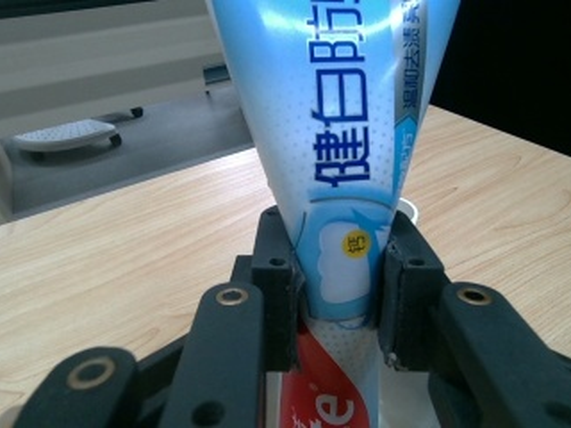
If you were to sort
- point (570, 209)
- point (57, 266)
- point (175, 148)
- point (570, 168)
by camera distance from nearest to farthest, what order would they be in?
point (57, 266) < point (570, 209) < point (570, 168) < point (175, 148)

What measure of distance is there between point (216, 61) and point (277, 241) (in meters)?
1.512

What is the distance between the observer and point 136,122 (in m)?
2.146

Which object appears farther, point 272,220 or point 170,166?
point 170,166

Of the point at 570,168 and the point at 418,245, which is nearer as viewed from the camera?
the point at 418,245

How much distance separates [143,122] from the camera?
2142 millimetres

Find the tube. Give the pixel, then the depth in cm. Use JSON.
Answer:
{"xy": [332, 152], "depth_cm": 7.9}

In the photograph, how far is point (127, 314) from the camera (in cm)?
24.9

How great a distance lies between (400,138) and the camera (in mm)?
80

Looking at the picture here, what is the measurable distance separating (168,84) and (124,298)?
1312mm

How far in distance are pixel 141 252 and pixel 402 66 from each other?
266 mm

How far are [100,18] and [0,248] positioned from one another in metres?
1.150

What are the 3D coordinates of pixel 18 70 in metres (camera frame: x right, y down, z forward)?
(-0.801, -0.432, 1.167)

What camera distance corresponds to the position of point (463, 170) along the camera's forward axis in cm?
37.2

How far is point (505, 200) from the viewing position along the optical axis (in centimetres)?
32.8

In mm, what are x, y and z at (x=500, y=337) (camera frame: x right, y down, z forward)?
(34, 19, 60)

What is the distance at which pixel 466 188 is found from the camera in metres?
0.346

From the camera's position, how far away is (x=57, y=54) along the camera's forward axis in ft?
3.926
